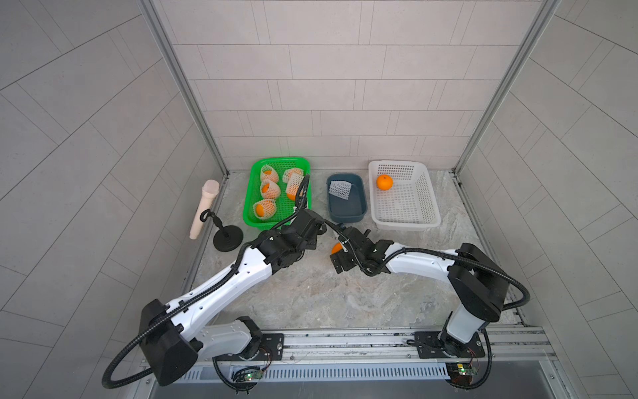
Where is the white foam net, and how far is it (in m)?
(341, 189), 1.088 m
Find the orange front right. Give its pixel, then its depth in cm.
(384, 182), 112.2 cm
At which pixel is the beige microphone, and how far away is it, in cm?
(210, 188), 76.3 cm
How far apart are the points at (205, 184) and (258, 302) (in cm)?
42.7
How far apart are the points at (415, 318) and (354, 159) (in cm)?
72.2
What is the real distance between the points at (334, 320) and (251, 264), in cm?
45.3
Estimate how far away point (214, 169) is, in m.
1.176
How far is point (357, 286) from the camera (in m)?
0.867
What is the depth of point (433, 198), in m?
0.996
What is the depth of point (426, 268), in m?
0.532
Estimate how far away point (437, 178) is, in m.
1.203
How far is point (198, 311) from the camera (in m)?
0.409
